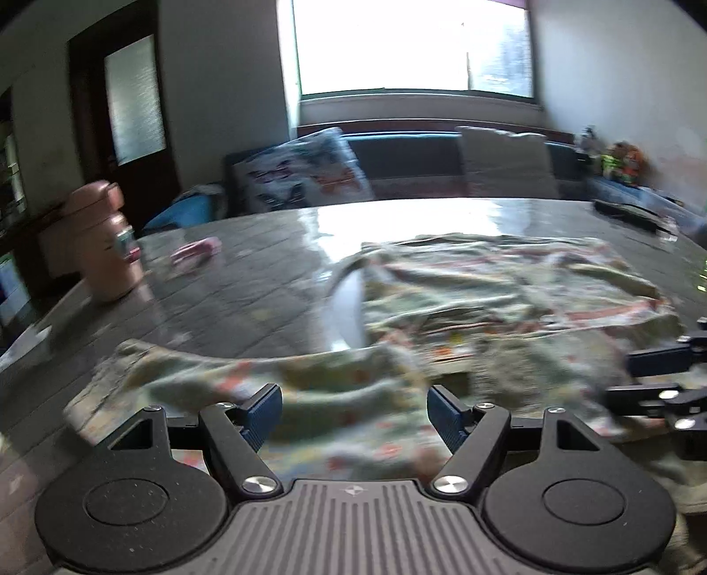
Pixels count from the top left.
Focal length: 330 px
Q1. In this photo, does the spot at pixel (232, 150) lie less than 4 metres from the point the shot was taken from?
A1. Yes.

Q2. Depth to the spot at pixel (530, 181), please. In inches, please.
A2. 65.3 inches.

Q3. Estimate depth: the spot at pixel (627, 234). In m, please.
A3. 0.431 metres.

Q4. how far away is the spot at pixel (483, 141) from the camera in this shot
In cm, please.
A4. 163.4 centimetres.

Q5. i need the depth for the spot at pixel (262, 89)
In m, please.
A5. 1.596 metres.

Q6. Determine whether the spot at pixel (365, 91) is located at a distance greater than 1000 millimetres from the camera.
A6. Yes.

